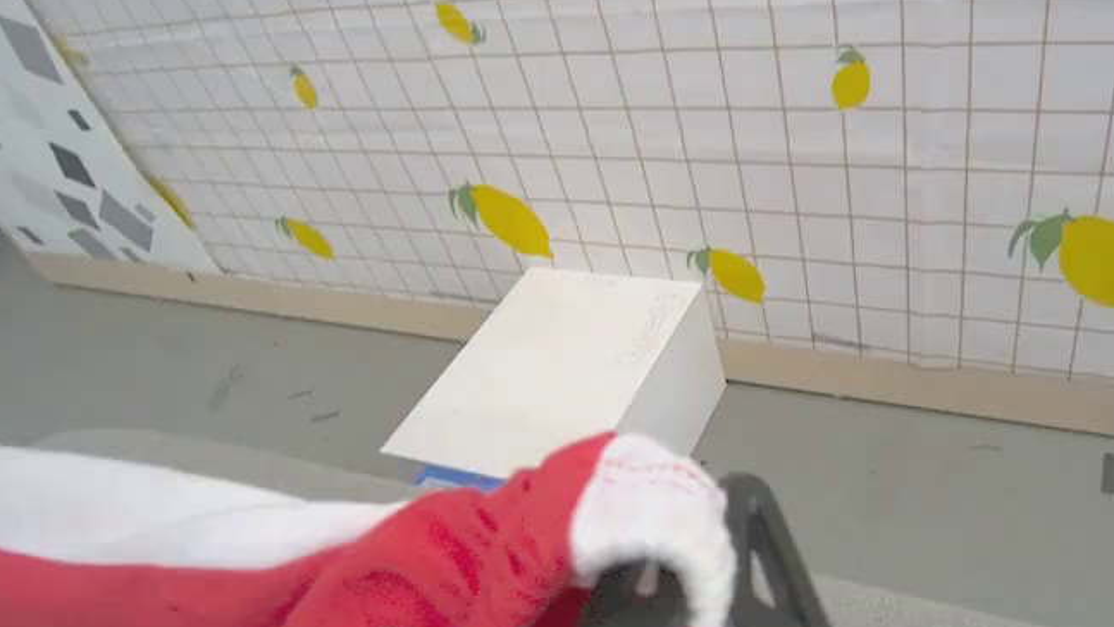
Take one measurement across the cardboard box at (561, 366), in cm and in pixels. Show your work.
Actual size ≈ 29.6 cm
Edges: (432, 386), (717, 344)
Size in the image = √((717 − 432)² + (386 − 344)²) = 288 px
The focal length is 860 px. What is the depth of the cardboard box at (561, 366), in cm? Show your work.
Distance = focal length × actual size ÷ size in the image = 860 × 29.6 ÷ 288 = 88.4 cm
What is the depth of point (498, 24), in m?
0.76
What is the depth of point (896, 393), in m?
0.88
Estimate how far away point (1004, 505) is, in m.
0.79
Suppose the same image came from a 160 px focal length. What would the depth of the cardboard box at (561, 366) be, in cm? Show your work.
Distance = focal length × actual size ÷ size in the image = 160 × 29.6 ÷ 288 = 16.4 cm
